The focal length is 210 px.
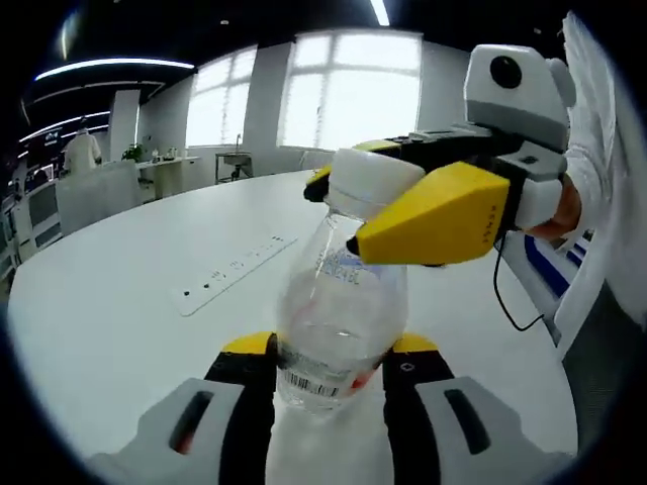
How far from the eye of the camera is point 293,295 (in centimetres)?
8.4

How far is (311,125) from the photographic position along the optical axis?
7.933ft

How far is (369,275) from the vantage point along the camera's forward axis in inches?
2.91

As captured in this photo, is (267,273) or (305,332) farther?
(267,273)

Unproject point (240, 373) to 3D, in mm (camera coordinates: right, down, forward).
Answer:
(-37, 54, 69)

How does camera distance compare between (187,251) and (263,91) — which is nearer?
(187,251)

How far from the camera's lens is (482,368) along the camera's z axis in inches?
7.00

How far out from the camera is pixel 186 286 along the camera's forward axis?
0.26 meters

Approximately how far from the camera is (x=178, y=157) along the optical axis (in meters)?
2.50

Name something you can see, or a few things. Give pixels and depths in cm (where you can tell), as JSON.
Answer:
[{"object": "white cap", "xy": [372, 184], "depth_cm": 5.6}, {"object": "white table", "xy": [131, 293]}, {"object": "white power strip", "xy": [238, 265], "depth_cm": 33.2}, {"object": "clear plastic water bottle", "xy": [339, 323]}, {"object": "black cable", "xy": [502, 306]}]

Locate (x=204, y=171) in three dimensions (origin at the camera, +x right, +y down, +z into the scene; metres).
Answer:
(-2.003, -1.108, 2.876)

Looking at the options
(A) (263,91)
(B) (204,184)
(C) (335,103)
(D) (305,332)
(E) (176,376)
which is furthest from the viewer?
(B) (204,184)

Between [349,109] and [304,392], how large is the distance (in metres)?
2.66

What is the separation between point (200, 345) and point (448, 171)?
0.25 metres

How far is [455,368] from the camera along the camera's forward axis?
185mm

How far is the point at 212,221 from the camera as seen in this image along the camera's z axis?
480 millimetres

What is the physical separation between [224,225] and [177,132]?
478.4cm

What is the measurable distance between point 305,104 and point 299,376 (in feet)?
9.52
